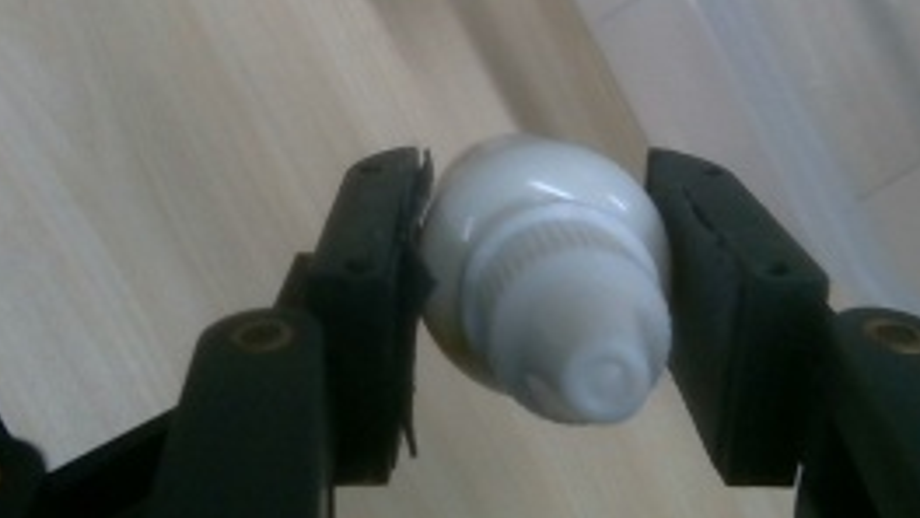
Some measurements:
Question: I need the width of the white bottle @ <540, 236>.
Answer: Approximately 2.6 cm.

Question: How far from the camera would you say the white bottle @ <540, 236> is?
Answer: Approximately 8.0 cm.

